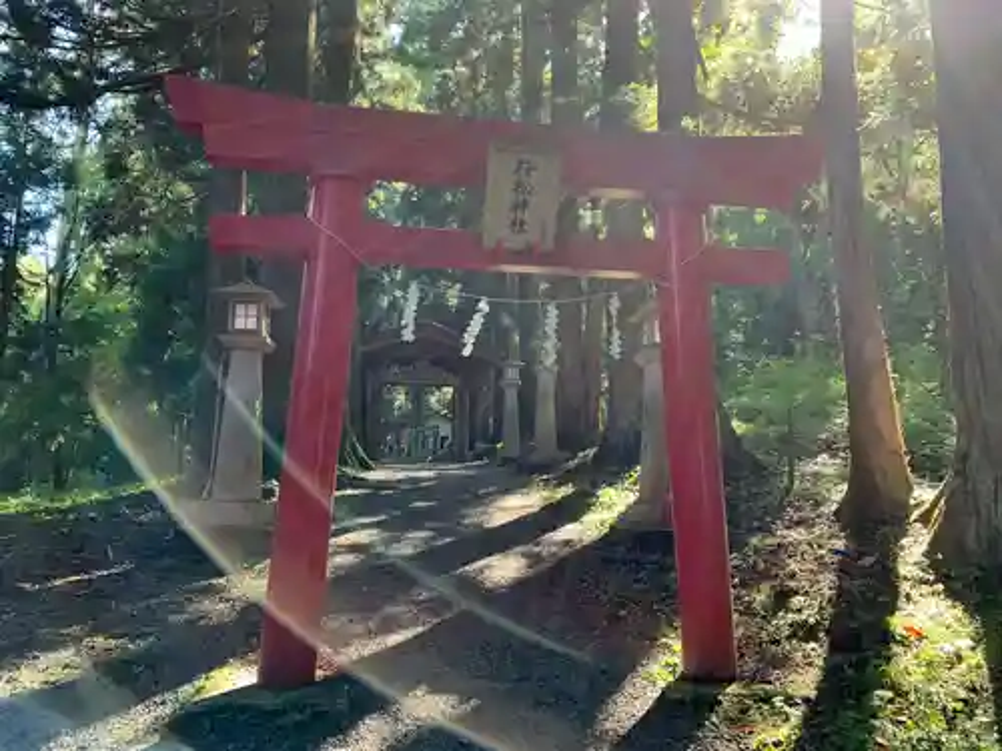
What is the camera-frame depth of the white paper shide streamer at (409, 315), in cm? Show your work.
Edges: (414, 280), (406, 342)
Real size across the line of sight ≈ 40.1 cm
Size in the image = √((414 − 406)² + (342 − 280)²) = 63 px
Focal length ≈ 960 px
Depth = focal length × real size / size in the image = 960 × 40.1 / 63 = 611.0 cm
